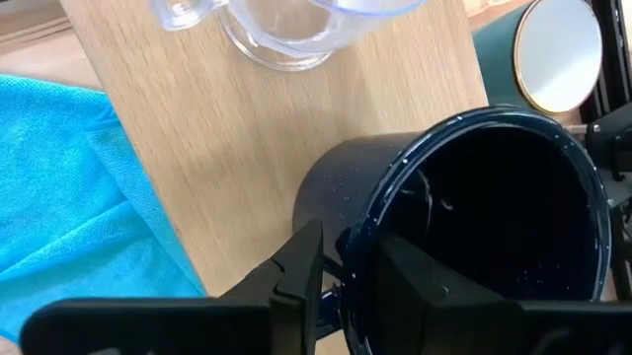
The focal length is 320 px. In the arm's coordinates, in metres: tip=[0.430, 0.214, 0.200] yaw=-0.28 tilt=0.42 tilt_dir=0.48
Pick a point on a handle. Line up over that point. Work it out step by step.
Handle: pixel (179, 16)
Where the gripper would land: (309, 213)
Error right in the image ≈ -0.054 m
Error up in the image ≈ 0.074 m
Image right, in the arm's axes = (cos(yaw), sin(yaw)) = (cos(-0.28), sin(-0.28)) = (0.961, -0.276)
Image up, in the arm's axes = (-sin(yaw), cos(yaw)) = (0.276, 0.961)
Move = error right × image right + error up × image up = -0.054 × (0.961, -0.276) + 0.074 × (0.276, 0.961) = (-0.031, 0.086) m
Target = tip + move = (0.430, 0.214) + (-0.031, 0.086) = (0.399, 0.300) m
Distance to move = √((-0.031)² + 0.086²) = 0.091 m
Already lined up (within 0.02 m)? 0.091 ≥ 0.02, so no
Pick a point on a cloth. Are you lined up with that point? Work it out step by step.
Cloth: pixel (91, 246)
Where the gripper would land: (309, 213)
Error right in the image ≈ -0.144 m
Error up in the image ≈ -0.045 m
Image right, in the arm's axes = (cos(yaw), sin(yaw)) = (cos(-0.28), sin(-0.28)) = (0.961, -0.276)
Image up, in the arm's axes = (-sin(yaw), cos(yaw)) = (0.276, 0.961)
Move = error right × image right + error up × image up = -0.144 × (0.961, -0.276) + (-0.045) × (0.276, 0.961) = (-0.151, -0.004) m
Target = tip + move = (0.430, 0.214) + (-0.151, -0.004) = (0.279, 0.210) m
Distance to move = √((-0.151)² + (-0.004)²) = 0.151 m
Lined up (within 0.02 m)? 0.151 ≥ 0.02, so no
